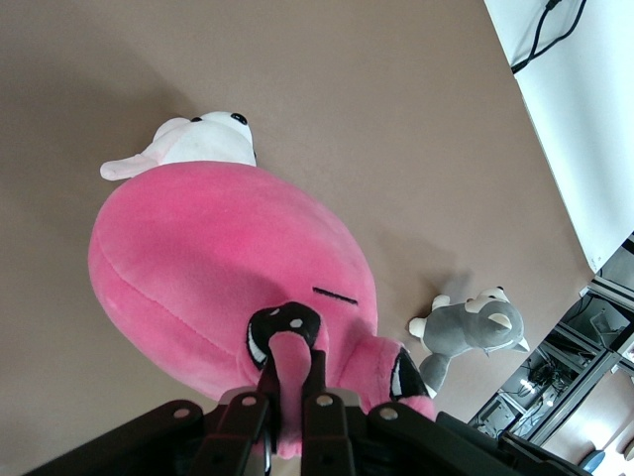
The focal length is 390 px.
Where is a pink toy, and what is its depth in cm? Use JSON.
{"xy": [223, 270], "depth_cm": 19.5}
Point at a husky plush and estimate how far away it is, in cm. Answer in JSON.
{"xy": [485, 322], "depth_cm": 69.0}
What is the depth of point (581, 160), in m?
0.836
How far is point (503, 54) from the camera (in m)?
0.624
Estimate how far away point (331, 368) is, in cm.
19.0
